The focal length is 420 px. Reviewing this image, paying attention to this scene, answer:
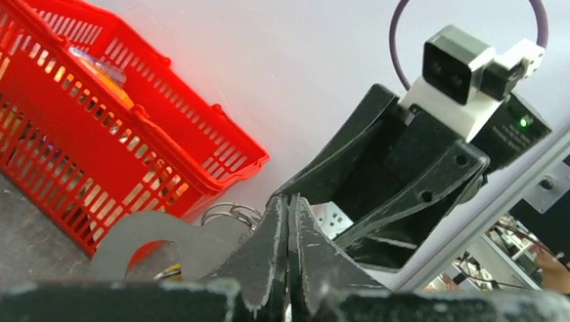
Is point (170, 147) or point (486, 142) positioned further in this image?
point (170, 147)

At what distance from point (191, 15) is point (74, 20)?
21.2 centimetres

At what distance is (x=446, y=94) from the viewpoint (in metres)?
0.303

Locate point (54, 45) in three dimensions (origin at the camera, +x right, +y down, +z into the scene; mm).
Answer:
(-308, -155, 565)

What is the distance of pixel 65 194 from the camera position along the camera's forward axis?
630 millimetres

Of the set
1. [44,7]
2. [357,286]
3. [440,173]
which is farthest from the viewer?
[44,7]

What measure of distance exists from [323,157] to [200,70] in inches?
24.66

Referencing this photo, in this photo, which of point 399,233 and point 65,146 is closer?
point 399,233

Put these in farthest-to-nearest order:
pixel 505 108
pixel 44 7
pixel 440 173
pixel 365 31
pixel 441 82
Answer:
1. pixel 365 31
2. pixel 44 7
3. pixel 505 108
4. pixel 441 82
5. pixel 440 173

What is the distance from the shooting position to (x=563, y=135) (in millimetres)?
767

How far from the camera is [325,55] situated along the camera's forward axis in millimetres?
812

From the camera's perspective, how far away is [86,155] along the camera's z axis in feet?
1.980

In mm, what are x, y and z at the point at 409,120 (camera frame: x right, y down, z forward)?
(92, -30, 311)

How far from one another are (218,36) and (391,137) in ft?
2.010

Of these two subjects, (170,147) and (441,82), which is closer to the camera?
(441,82)

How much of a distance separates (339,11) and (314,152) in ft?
0.910

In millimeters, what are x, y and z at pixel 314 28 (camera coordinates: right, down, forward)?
(57, -255, 807)

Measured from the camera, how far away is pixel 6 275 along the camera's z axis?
0.529 metres

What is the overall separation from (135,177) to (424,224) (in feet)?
1.407

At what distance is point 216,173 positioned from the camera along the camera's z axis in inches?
34.31

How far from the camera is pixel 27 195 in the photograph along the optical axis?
0.651m

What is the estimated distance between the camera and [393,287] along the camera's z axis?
2.904 feet

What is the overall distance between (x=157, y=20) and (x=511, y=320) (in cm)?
92.2
